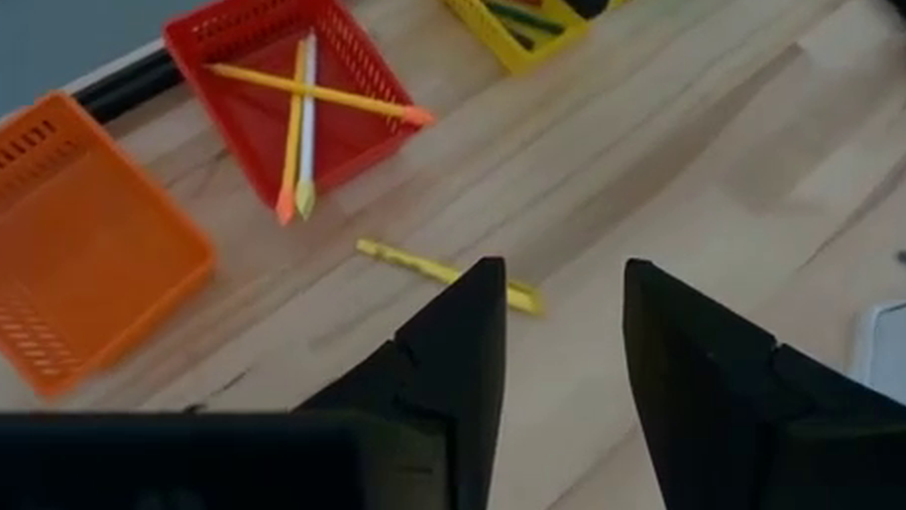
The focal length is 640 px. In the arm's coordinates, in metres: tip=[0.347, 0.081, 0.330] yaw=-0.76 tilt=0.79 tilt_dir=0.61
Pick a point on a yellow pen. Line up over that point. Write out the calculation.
Yellow pen: at (419, 266)
Spot straight below the gripper: (427, 423)
Gap right in the image ≈ -0.012 m
Gap up in the image ≈ 0.100 m
Image right, in the arm's axes = (cos(yaw), sin(yaw)) = (cos(-0.76), sin(-0.76)) = (0.725, -0.689)
Image up, in the arm's axes = (-sin(yaw), cos(yaw)) = (0.689, 0.725)
Move = gap right × image right + gap up × image up = -0.012 × (0.725, -0.689) + 0.100 × (0.689, 0.725) = (0.060, 0.081) m
New position = tip + move = (0.347, 0.081) + (0.060, 0.081) = (0.407, 0.162) m
Distance to move = √(0.060² + 0.081²) = 0.101 m
Lined up to begin with (within 0.02 m)? 0.101 ≥ 0.02, so no
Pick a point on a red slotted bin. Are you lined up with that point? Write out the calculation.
Red slotted bin: at (246, 28)
Spot straight below the gripper: (427, 423)
Gap right in the image ≈ -0.145 m
Gap up in the image ≈ 0.259 m
Image right, in the arm's axes = (cos(yaw), sin(yaw)) = (cos(-0.76), sin(-0.76)) = (0.725, -0.689)
Image up, in the arm's axes = (-sin(yaw), cos(yaw)) = (0.689, 0.725)
Move = gap right × image right + gap up × image up = -0.145 × (0.725, -0.689) + 0.259 × (0.689, 0.725) = (0.073, 0.288) m
New position = tip + move = (0.347, 0.081) + (0.073, 0.288) = (0.420, 0.369) m
Distance to move = √(0.073² + 0.288²) = 0.297 m
Lined up (within 0.02 m)? 0.297 ≥ 0.02, so no
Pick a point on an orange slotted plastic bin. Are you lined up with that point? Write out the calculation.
Orange slotted plastic bin: at (44, 229)
Spot straight below the gripper: (427, 423)
Gap right in the image ≈ -0.254 m
Gap up in the image ≈ 0.113 m
Image right, in the arm's axes = (cos(yaw), sin(yaw)) = (cos(-0.76), sin(-0.76)) = (0.725, -0.689)
Image up, in the arm's axes = (-sin(yaw), cos(yaw)) = (0.689, 0.725)
Move = gap right × image right + gap up × image up = -0.254 × (0.725, -0.689) + 0.113 × (0.689, 0.725) = (-0.106, 0.257) m
New position = tip + move = (0.347, 0.081) + (-0.106, 0.257) = (0.241, 0.338) m
Distance to move = √((-0.106)² + 0.257²) = 0.278 m
Lined up (within 0.02 m)? 0.278 ≥ 0.02, so no
